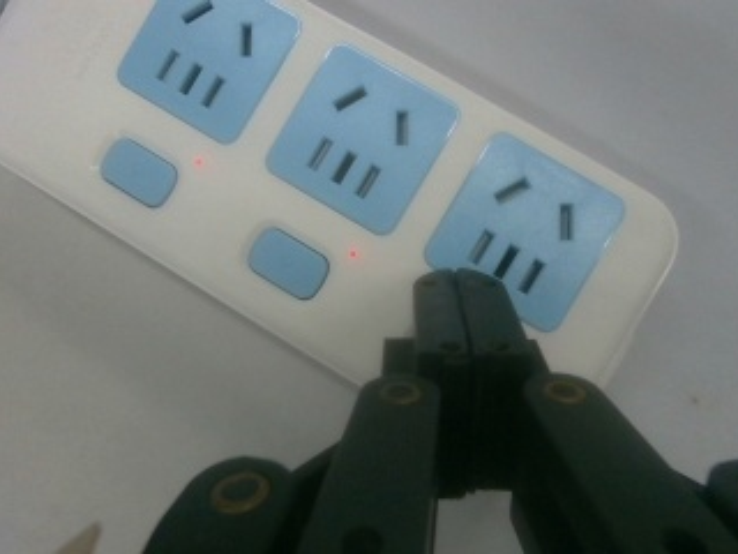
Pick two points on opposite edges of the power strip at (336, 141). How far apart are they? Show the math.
Physical size ≈ 6.9 cm
Endpoints: (239, 310), (390, 48)
Size in the image = sqrt((390 - 239)^2 + (310 - 48)^2) = 302 px
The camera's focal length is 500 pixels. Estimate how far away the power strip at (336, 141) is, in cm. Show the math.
Distance from the camera = focal length * physical size / size in the image = 500 * 6.9 / 302 = 11.4 cm
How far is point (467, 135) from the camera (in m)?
0.112
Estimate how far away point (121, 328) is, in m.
0.146
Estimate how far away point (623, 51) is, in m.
0.139
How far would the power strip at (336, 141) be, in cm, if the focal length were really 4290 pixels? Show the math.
Distance from the camera = focal length * physical size / size in the image = 4290 * 6.9 / 302 = 98.0 cm
